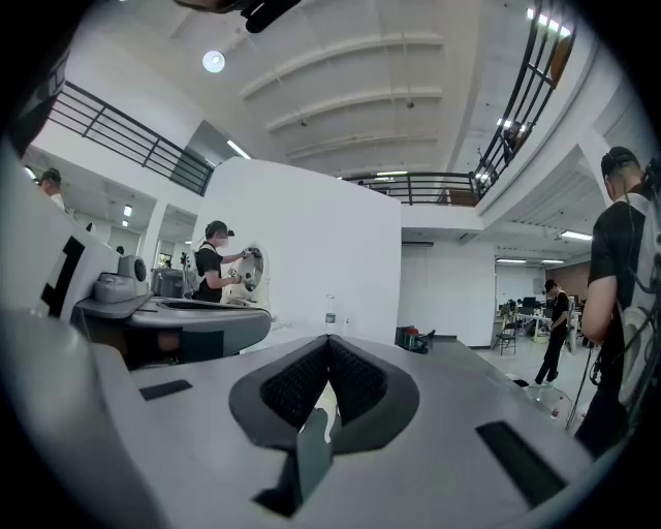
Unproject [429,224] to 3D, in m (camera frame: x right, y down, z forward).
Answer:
(1.825, -0.699, 2.596)

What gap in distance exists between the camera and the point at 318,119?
12.217ft

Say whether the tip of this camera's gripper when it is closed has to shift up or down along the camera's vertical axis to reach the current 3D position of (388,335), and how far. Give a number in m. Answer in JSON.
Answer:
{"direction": "down", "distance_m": 0.574}

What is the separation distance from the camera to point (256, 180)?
2.15 m

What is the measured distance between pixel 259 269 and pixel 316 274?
801mm

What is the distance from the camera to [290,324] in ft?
4.35

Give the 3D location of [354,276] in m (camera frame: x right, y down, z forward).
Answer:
(0.207, 0.128, 1.372)

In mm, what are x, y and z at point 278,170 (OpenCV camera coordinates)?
(-775, -1327, 2014)

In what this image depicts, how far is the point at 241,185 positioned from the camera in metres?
2.28

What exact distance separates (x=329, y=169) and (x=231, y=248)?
18.228ft

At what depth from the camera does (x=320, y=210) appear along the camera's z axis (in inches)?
63.77

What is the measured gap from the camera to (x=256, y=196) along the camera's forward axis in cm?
205.9

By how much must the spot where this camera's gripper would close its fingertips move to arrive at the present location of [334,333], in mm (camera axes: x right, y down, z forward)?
(29, 564, 1172)

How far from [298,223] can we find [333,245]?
49.9cm

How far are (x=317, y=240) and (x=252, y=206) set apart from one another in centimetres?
126.5

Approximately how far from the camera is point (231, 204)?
226.6 centimetres

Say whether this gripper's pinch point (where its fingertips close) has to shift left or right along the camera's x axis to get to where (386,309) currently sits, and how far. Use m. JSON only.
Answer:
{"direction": "right", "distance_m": 0.480}

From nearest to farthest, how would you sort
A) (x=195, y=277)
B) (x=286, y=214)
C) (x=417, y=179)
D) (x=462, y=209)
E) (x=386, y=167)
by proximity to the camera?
(x=195, y=277), (x=286, y=214), (x=462, y=209), (x=417, y=179), (x=386, y=167)

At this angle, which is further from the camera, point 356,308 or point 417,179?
point 417,179

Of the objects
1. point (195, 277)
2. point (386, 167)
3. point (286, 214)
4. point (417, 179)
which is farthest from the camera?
point (386, 167)

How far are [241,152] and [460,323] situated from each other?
791.9 centimetres

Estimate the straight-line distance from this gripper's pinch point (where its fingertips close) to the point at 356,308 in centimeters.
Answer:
127.9

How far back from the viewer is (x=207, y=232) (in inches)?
53.20

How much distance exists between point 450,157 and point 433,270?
3.24m

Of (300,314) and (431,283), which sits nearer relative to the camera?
(300,314)

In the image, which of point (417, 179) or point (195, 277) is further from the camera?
point (417, 179)

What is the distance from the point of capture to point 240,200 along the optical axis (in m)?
2.19
